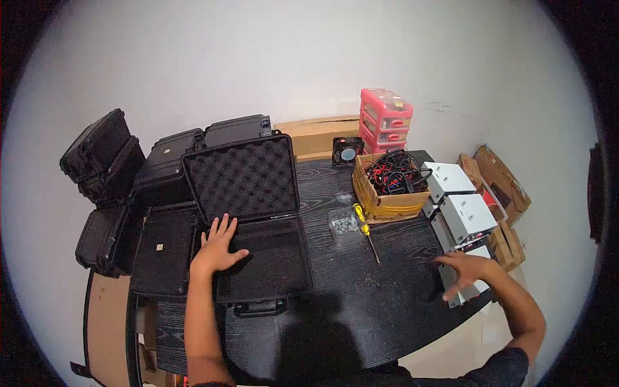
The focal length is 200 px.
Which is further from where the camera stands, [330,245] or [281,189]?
[330,245]

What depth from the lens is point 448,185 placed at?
0.510 m

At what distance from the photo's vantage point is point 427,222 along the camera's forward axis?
59.5 cm

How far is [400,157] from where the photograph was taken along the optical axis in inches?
24.12

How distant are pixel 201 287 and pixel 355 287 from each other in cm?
38.4

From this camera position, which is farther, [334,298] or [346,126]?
[346,126]

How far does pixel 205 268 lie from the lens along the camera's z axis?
0.362 metres

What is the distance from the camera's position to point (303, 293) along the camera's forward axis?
1.549ft

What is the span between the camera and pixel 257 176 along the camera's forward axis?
479 mm

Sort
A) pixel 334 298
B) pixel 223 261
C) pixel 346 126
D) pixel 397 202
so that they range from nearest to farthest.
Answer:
pixel 223 261 < pixel 334 298 < pixel 397 202 < pixel 346 126

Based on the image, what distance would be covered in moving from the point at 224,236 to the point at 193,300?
0.600 feet

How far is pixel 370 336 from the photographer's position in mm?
377

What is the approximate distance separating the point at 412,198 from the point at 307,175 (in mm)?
413

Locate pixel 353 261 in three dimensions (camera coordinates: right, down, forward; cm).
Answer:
(14.8, 19.7, 52.8)

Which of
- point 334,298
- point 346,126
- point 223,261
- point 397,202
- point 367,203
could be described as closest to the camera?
point 223,261

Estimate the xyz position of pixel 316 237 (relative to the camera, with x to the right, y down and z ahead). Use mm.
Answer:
(45, 135, 594)

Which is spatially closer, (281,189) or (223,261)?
(223,261)

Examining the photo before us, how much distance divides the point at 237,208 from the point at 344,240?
1.066 feet

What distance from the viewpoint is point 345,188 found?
28.50 inches

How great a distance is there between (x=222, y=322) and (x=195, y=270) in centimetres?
18.2

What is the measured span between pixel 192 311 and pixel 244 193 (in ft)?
1.048

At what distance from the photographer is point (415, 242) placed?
54.3 cm

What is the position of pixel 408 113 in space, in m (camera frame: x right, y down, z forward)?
(0.366, -0.274, 0.568)
